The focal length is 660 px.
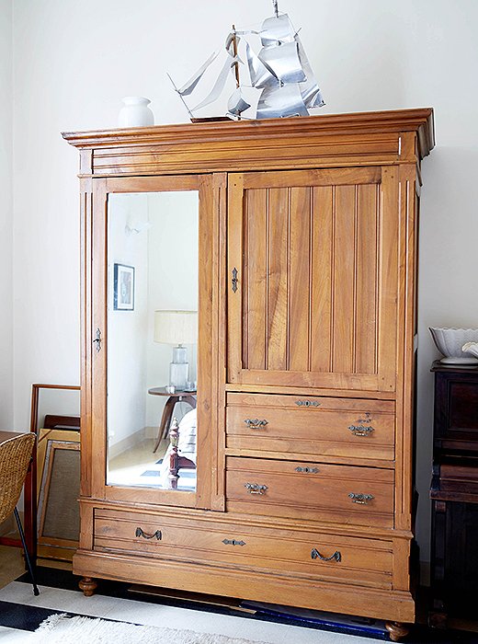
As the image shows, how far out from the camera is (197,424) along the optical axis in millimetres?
2771

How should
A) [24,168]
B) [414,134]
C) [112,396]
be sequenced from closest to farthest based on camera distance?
[414,134]
[112,396]
[24,168]

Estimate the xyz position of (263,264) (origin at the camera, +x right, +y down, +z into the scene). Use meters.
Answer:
(0.10, -0.23, 2.66)

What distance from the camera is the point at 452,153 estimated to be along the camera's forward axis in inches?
116

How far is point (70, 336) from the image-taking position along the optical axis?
3586 mm

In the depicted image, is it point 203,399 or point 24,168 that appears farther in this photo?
point 24,168

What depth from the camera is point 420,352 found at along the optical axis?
303 centimetres

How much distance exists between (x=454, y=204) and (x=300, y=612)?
1.90 meters

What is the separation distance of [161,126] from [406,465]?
1656mm

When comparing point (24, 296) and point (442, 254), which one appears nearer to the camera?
point (442, 254)

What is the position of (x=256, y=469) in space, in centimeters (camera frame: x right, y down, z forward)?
(7, 60, 269)

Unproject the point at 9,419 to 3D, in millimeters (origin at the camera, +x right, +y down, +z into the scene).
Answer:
(-1280, 546, 3664)

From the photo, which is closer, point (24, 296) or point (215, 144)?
point (215, 144)

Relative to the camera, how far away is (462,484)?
2516mm

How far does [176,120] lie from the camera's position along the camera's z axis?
3355 millimetres

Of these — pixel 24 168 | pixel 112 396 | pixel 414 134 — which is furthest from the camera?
pixel 24 168

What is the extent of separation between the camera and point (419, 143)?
2.57 meters

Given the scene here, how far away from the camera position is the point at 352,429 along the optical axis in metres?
2.56

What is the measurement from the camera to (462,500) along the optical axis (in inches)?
99.2

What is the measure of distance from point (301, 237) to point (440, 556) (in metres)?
1.36

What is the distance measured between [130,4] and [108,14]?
0.14 m

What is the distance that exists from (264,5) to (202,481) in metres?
2.26
